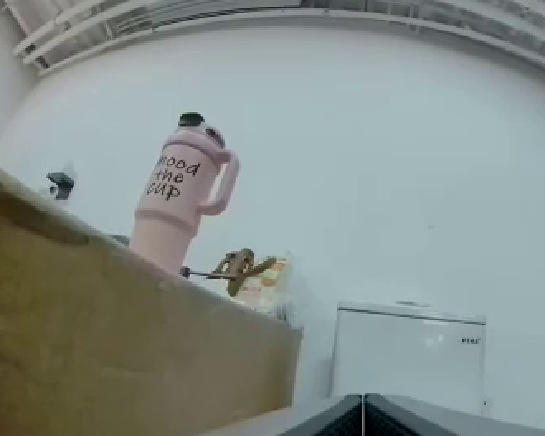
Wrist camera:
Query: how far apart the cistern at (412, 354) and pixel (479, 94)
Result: 144.1 centimeters.
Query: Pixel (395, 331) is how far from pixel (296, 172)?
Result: 67.6 centimeters.
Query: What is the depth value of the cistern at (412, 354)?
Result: 40.1 centimeters.
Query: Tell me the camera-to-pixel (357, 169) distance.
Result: 90.7 centimeters.
